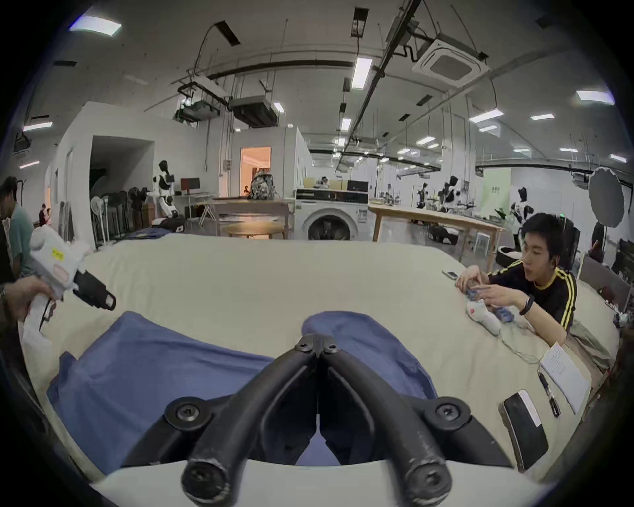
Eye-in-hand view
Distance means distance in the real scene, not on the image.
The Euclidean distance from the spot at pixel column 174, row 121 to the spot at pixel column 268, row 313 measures 6.38 m.
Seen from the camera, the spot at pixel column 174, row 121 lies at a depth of 3.47 m.
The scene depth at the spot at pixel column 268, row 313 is 0.41 m.
